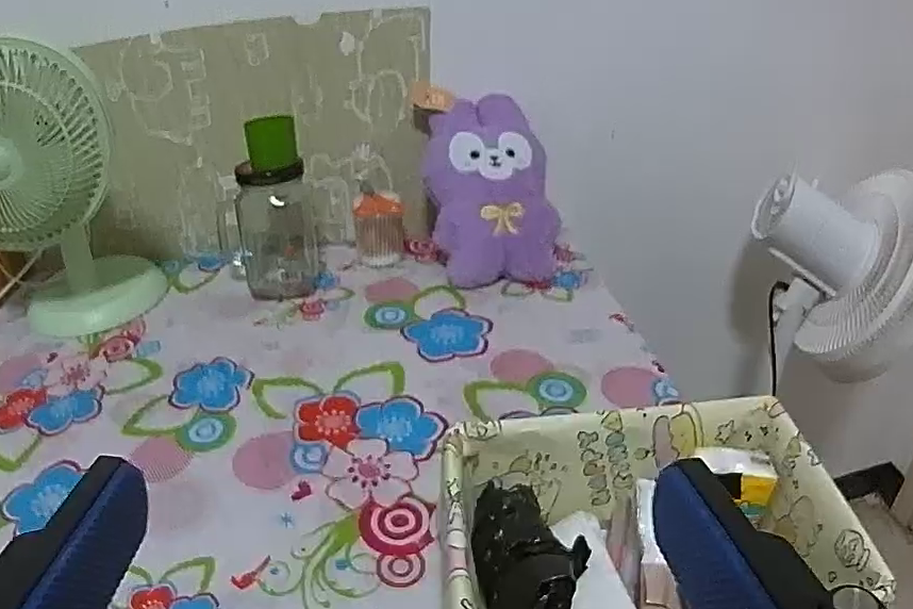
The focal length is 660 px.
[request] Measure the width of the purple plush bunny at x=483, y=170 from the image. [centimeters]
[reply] About 12.1 cm
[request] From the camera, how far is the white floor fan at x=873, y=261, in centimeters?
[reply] About 64.8 cm
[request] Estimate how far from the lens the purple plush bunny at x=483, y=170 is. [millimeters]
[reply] About 684 mm
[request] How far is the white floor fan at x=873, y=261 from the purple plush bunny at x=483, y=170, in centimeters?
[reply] About 49.9 cm
